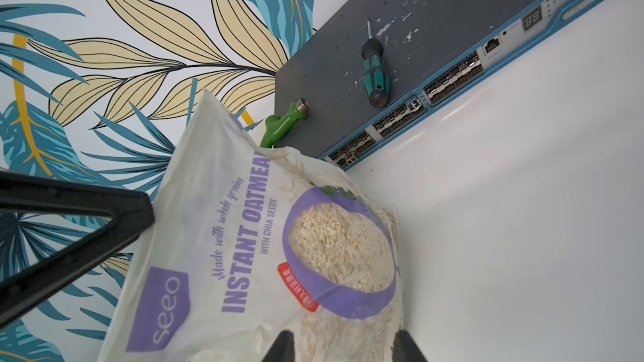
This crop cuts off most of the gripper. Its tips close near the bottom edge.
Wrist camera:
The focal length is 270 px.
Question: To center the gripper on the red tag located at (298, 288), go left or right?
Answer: From what I can see, left.

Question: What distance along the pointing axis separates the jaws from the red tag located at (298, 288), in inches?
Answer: The red tag located at (298, 288) is 2.2 inches ahead.

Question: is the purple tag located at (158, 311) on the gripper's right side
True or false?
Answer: False.

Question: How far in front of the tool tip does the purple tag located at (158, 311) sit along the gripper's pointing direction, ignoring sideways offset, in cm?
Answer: I'd say 2.0 centimeters.

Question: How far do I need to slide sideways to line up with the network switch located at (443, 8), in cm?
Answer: 11.2 centimeters to the right, more or less.

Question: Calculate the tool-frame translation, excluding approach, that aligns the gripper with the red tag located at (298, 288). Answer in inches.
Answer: To center the red tag located at (298, 288) on the tool axis, the gripper moves 1.0 inches to the left and 1.2 inches down.

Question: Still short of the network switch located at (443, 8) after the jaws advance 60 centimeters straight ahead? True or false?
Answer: False.

